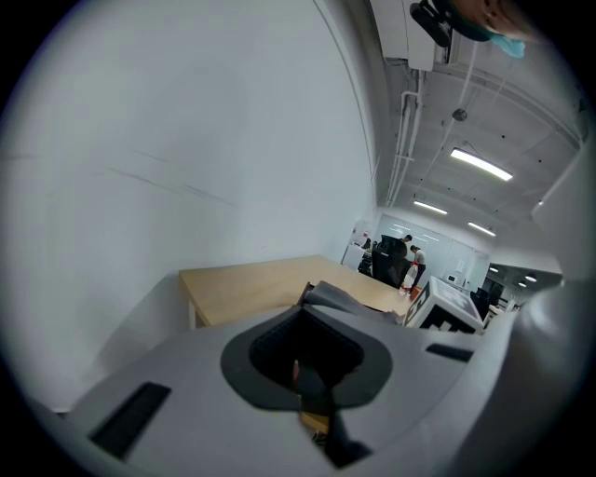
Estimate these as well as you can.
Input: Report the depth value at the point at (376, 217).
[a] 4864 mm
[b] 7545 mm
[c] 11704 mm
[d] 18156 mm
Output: a
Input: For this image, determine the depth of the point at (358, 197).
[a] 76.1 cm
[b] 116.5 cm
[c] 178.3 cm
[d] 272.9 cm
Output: c
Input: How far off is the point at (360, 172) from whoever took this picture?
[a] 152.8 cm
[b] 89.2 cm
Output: a
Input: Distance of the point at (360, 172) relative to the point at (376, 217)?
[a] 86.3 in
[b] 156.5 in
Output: b
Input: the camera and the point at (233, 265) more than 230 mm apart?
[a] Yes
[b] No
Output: a
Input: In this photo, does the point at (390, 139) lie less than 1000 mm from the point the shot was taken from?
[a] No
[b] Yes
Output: a
